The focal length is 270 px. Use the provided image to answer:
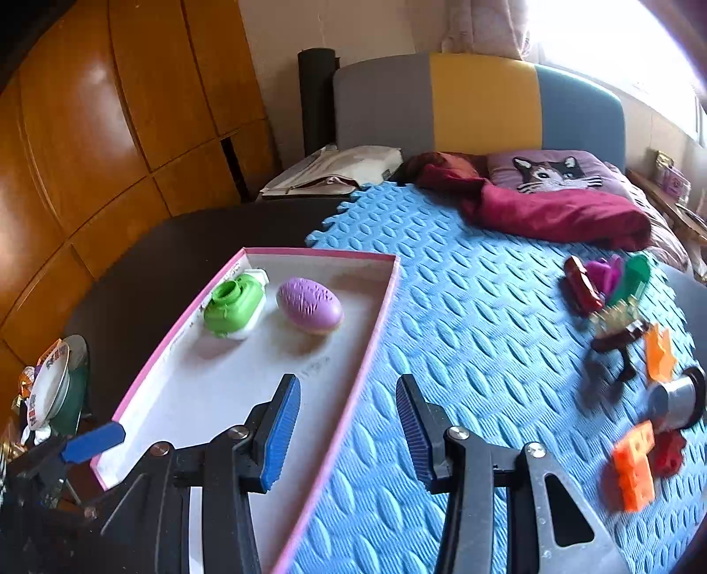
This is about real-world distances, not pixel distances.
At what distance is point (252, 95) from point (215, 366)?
4.645ft

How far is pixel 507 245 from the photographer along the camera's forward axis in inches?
10.94

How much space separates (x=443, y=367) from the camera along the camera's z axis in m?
0.190

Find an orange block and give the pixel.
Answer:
(634, 468)

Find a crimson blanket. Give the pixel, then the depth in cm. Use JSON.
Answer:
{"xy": [561, 217], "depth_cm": 25.9}

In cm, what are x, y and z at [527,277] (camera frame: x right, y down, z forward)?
(18.9, -3.2, 23.7)

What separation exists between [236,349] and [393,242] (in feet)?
0.693

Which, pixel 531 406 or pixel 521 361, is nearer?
pixel 531 406

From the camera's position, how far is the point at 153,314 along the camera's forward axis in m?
0.349

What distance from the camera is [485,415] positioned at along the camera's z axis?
15.6 cm

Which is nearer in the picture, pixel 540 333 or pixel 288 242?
pixel 540 333

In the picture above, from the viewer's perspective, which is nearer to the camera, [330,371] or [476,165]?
[330,371]

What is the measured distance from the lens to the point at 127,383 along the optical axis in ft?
0.852

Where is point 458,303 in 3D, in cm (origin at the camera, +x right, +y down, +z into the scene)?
(10.1, -0.4, 23.0)

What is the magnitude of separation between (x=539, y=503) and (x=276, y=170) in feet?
5.129

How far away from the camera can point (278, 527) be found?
0.124 meters

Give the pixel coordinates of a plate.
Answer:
(48, 384)

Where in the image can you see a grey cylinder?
[676,399]

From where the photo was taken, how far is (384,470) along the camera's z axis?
0.146m

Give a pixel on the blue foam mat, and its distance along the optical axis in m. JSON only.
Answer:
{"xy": [464, 309], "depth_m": 0.225}

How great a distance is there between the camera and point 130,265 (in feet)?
1.767

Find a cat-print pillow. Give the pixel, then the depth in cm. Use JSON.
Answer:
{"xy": [548, 175], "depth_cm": 49.7}

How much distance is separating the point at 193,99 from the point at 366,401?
4.067ft
